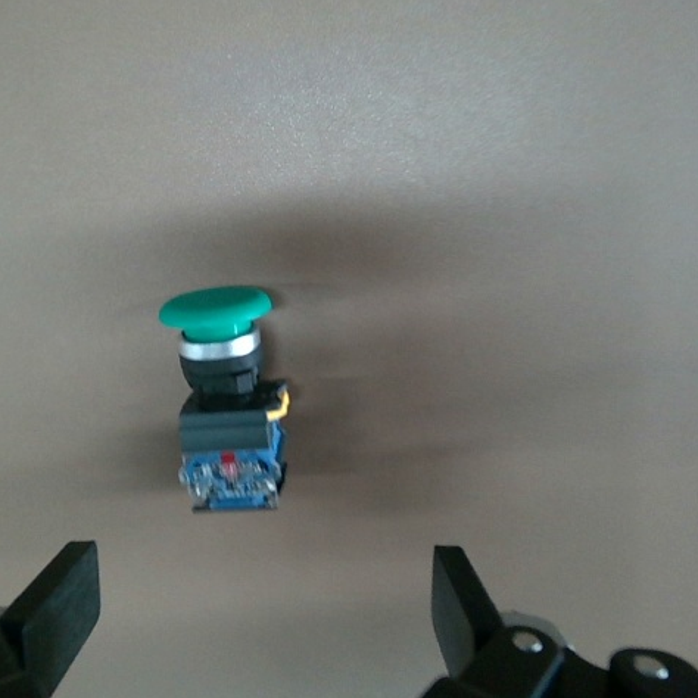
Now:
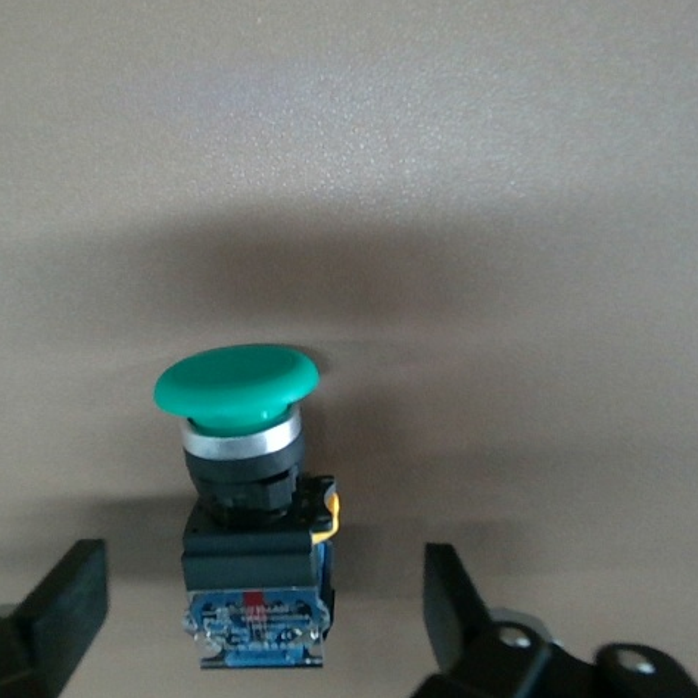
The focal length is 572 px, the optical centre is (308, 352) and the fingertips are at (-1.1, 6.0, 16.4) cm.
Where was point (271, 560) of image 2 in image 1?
[239, 430]
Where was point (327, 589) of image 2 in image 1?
[280, 456]
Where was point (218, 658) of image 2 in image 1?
[205, 506]
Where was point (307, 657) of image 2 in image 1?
[266, 502]
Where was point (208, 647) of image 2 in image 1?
[197, 497]
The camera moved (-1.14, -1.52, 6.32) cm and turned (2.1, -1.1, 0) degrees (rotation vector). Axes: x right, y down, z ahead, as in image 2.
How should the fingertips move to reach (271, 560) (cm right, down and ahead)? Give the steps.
Same point in image 1: (239, 430)
Lens distortion: small
With the camera's turn undone = (239, 430) rotated by (-2.1, 1.1, 0) degrees = (250, 451)
Shift in y = 451 - 560 = -109 px
Pixels from centre = 451 - 352 = 99 px
Depth = (focal length × move down - pixels from centre × move ahead) / shift = (572 × (-1.52) - 99 × 6.32) / (-109) = (-869.44 - 625.68) / (-109) = -1495.12 / (-109) = 13.7 cm
Right of the camera = (x - centre x) × depth / focal length = (271 - 308) × 13.7 / 572 = -0.9 cm
Down from the camera = (y - centre y) × depth / focal length = (560 - 352) × 13.7 / 572 = 5.0 cm
From the fingertips = (right, down, depth) - fingertips = (-0.9, 5.0, 13.7) - (-1.1, 6.0, 16.4) = (0.2, -1.0, -2.7) cm
If I closed now, would that point be between the fingertips? maybe
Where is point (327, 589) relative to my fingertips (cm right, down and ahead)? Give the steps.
Same point in image 1: (280, 456)
Lens distortion: small
With the camera's turn undone = (280, 456) rotated by (-2.1, 1.1, 0) degrees = (291, 478)
Shift in y = 478 - 589 = -111 px
Pixels from centre = 478 - 352 = 126 px
Depth = (focal length × move down - pixels from centre × move ahead) / shift = (572 × (-1.52) - 126 × 6.32) / (-111) = (-869.44 - 796.32) / (-111) = -1665.76 / (-111) = 15.0 cm
Right of the camera = (x - centre x) × depth / focal length = (327 - 308) × 15.0 / 572 = 0.5 cm
Down from the camera = (y - centre y) × depth / focal length = (589 - 352) × 15.0 / 572 = 6.2 cm
From the fingertips = (right, down, depth) - fingertips = (0.5, 6.2, 15.0) - (-1.1, 6.0, 16.4) = (1.6, 0.2, -1.4) cm
If I closed now, would that point be between the fingertips? yes
